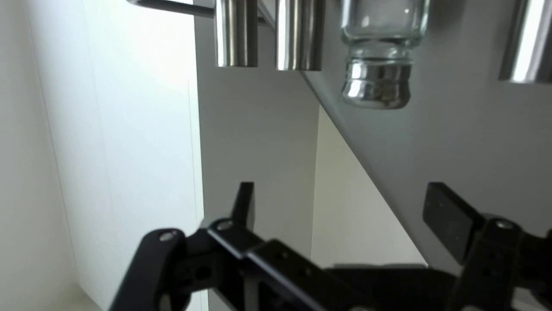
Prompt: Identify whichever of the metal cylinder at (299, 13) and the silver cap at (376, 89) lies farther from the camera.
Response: the metal cylinder

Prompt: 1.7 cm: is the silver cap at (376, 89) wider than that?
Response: yes

